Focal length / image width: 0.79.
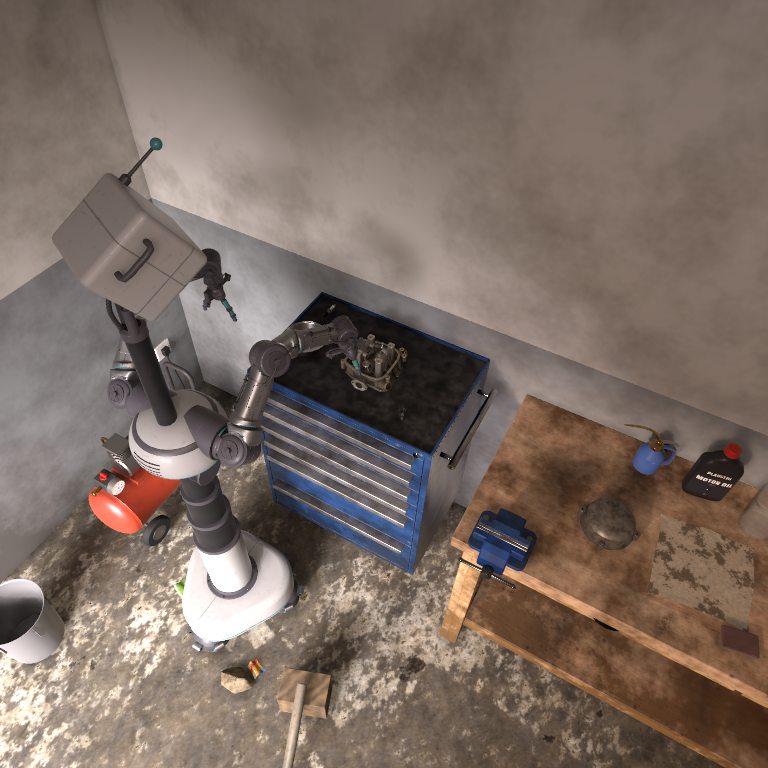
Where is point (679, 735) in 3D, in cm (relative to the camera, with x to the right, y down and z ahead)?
(97.0, 115.3, 202.0)

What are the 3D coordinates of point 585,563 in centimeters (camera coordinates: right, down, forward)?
(56.2, 50.1, 171.8)

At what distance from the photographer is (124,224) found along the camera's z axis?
107.8cm

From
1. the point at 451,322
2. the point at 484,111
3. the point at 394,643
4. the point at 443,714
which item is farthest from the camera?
the point at 394,643

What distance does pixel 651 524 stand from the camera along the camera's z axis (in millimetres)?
1804

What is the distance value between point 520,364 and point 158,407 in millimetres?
1152

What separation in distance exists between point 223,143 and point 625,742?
2.52 m

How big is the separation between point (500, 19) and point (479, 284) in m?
0.73

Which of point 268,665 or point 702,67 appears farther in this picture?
point 268,665

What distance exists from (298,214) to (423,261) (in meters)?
0.47

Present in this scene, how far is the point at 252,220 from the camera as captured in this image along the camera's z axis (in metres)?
2.22

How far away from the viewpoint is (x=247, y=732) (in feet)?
7.21

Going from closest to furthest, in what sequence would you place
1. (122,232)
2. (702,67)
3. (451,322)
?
(122,232)
(702,67)
(451,322)

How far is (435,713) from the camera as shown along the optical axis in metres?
2.26

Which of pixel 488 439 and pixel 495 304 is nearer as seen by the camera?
pixel 495 304

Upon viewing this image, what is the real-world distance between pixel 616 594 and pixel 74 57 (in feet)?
7.42

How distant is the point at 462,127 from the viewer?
1586mm

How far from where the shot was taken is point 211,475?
5.645 feet

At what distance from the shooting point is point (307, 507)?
8.297 feet

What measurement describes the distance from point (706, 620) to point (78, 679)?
7.054ft

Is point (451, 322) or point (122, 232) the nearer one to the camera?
point (122, 232)

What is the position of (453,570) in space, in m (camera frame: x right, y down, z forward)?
(0.295, 0.793, 2.617)

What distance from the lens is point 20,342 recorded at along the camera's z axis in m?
2.15
